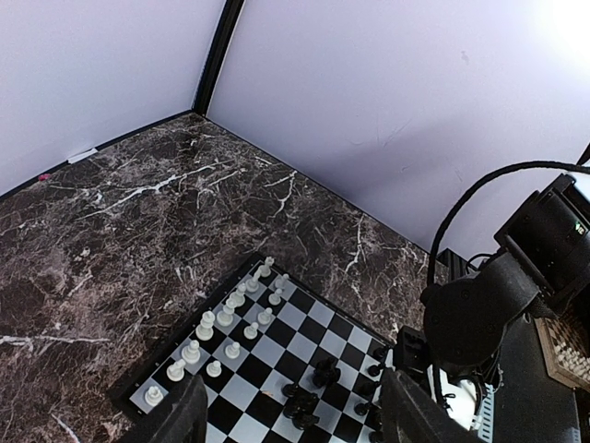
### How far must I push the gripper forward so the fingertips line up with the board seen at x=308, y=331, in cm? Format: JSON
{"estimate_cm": 23.3}

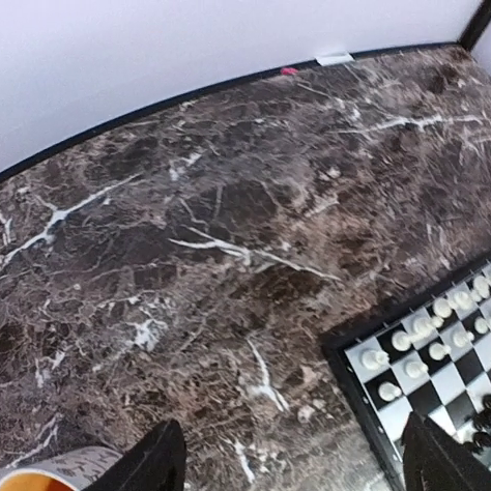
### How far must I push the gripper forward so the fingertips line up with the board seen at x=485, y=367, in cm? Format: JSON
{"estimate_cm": 18.0}

